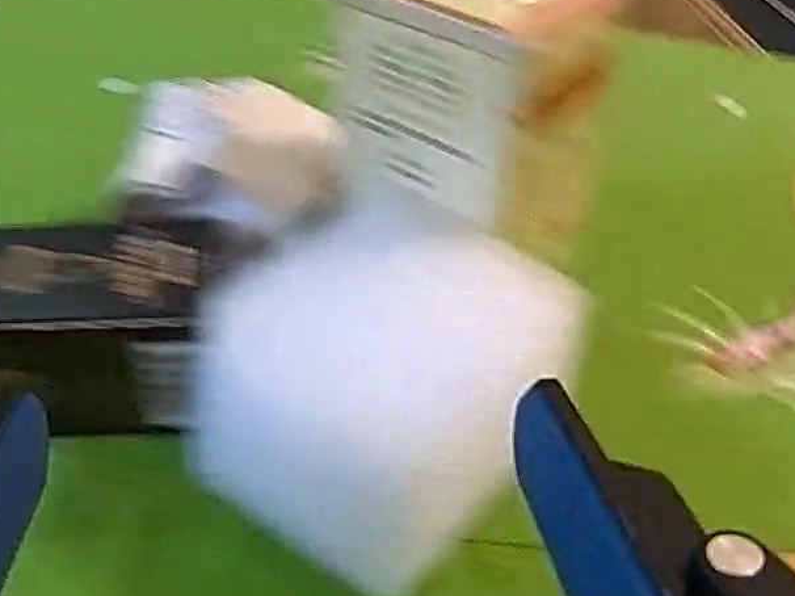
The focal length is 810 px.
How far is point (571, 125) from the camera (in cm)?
17.9
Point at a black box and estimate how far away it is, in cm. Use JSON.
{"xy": [84, 315], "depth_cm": 17.2}
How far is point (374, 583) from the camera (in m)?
0.152
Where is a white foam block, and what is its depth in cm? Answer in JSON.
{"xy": [367, 362], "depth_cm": 14.7}
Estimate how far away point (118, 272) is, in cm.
18.3
